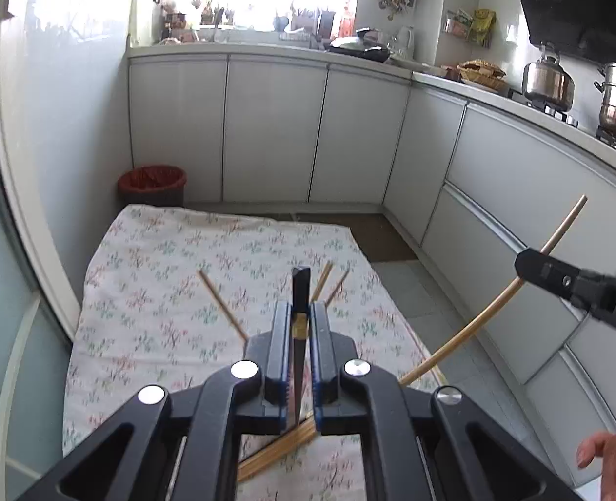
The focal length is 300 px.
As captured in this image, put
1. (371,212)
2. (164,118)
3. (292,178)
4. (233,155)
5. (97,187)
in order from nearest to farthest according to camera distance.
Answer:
(97,187)
(164,118)
(233,155)
(292,178)
(371,212)

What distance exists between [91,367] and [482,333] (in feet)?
3.561

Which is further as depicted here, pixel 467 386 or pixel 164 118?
pixel 164 118

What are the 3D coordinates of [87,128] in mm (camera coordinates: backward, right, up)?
(-604, -600, 326)

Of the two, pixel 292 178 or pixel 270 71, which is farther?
pixel 292 178

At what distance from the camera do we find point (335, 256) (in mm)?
698

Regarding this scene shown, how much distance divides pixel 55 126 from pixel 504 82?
1703mm

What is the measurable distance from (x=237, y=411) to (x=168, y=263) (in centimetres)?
58.2

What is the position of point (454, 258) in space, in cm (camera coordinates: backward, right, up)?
(-101.5, 54.1, -3.4)

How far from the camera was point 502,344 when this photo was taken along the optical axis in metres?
0.782

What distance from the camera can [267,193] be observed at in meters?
1.312

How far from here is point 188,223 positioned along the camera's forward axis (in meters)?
0.692

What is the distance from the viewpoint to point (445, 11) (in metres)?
1.115

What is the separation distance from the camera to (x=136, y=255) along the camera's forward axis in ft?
1.877

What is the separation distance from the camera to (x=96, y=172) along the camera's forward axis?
70.8 centimetres

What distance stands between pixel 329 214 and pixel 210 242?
35.17 inches

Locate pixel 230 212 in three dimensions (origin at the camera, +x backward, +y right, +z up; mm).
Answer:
(-1309, -345, 170)

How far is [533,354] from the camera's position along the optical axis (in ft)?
2.133

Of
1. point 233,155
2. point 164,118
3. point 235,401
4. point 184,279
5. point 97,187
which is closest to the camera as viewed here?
point 235,401

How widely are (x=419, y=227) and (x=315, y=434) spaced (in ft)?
3.411

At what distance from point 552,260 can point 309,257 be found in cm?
57.4

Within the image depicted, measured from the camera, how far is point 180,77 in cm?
91.1

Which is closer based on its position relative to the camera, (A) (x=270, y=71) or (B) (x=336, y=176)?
(A) (x=270, y=71)
